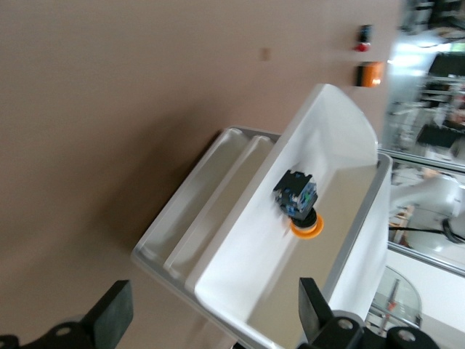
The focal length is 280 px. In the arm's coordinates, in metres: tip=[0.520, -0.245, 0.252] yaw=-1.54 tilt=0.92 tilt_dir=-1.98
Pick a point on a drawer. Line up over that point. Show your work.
Drawer: pixel (341, 189)
Going straight down, the gripper lands at: (51, 175)
Offset right in the image ≈ 0.264 m
Offset up in the image ≈ -0.050 m
Image right, in the arm's axes = (cos(yaw), sin(yaw)) = (cos(-1.54), sin(-1.54)) = (0.031, -1.000)
Image up, in the arm's axes = (-sin(yaw), cos(yaw)) = (1.000, 0.031)
Move = offset right × image right + offset up × image up = 0.264 × (0.031, -1.000) + (-0.050) × (1.000, 0.031) = (-0.042, -0.266) m
Goal = tip + move = (0.520, -0.245) + (-0.042, -0.266) = (0.478, -0.511) m
Length of the move = √((-0.042)² + (-0.266)²) = 0.269 m
Lined up to begin with (within 0.02 m)? 0.269 ≥ 0.02, so no
